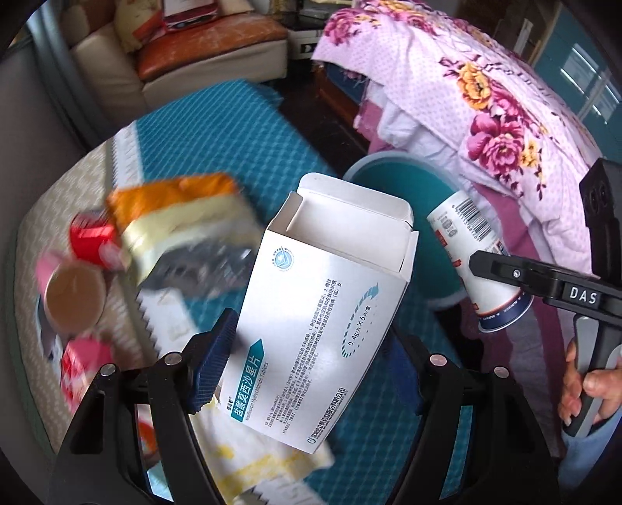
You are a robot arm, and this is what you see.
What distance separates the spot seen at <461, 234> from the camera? 5.9in from the camera.
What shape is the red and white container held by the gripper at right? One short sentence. It is a cylinder.
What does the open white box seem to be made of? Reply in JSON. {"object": "open white box", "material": "cardboard"}
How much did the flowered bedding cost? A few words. Can't tell from the photo.
